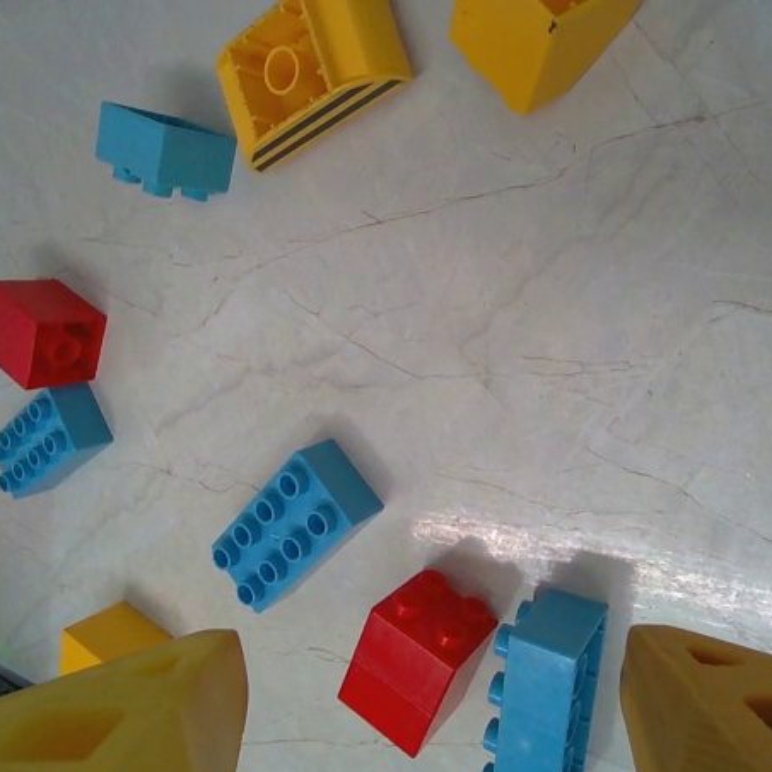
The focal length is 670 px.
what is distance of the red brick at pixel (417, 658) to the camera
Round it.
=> 20 centimeters.
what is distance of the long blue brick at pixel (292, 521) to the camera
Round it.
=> 23 centimeters.
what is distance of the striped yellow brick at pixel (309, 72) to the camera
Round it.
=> 19 centimeters.
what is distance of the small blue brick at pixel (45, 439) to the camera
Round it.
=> 29 centimeters.
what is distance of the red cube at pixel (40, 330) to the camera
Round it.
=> 27 centimeters.
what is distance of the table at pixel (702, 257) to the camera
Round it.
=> 17 centimeters.
